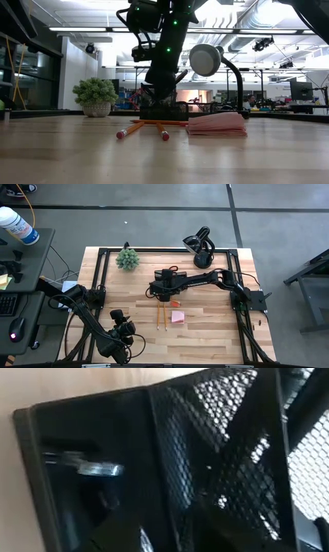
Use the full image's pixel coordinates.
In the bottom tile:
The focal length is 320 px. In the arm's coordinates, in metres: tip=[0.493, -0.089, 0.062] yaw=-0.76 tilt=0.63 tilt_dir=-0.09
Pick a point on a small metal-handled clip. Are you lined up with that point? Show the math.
Small metal-handled clip: pixel (86, 467)
Where the gripper would land if lowered vertically: (103, 492)
Error right in the image ≈ -0.009 m
Error up in the image ≈ 0.012 m
Image right, in the arm's axes = (cos(yaw), sin(yaw)) = (cos(-0.76), sin(-0.76)) = (0.725, -0.689)
Image up, in the arm's axes = (-sin(yaw), cos(yaw)) = (0.689, 0.725)
Move = error right × image right + error up × image up = -0.009 × (0.725, -0.689) + 0.012 × (0.689, 0.725) = (0.002, 0.015) m
Goal = tip + move = (0.493, -0.089) + (0.002, 0.015) = (0.495, -0.074) m
Length of the move = √(0.002² + 0.015²) = 0.015 m
Lined up (within 0.02 m)? 0.015 < 0.02, so yes
